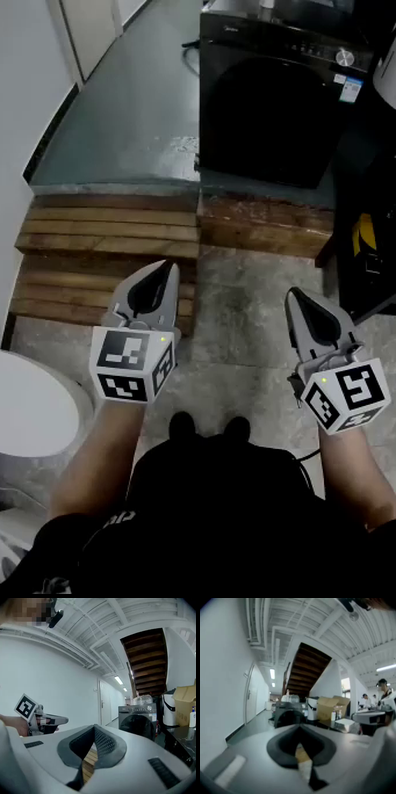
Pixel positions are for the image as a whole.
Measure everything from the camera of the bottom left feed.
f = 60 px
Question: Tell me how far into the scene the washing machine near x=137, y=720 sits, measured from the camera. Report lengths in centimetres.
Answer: 72.1 centimetres

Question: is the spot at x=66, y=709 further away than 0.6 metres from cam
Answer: yes

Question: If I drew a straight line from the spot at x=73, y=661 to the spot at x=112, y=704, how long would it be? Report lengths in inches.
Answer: 107.8 inches

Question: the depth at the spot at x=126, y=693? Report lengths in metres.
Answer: 5.169 metres

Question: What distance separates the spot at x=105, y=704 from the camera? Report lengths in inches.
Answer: 103.4 inches

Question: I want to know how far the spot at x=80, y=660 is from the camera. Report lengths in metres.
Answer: 1.611 metres

